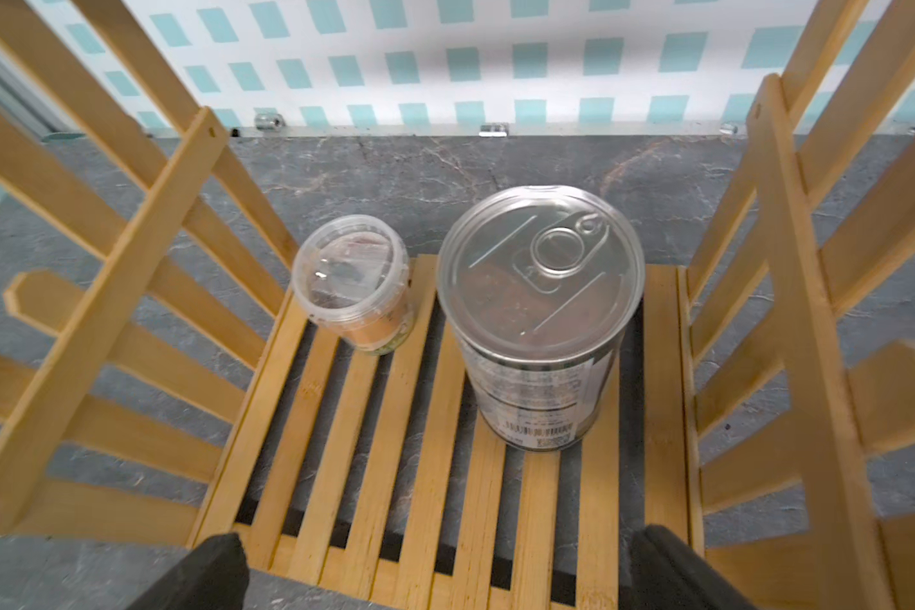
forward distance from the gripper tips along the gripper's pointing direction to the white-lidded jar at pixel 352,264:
0.18 m
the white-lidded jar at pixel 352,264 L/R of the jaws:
left
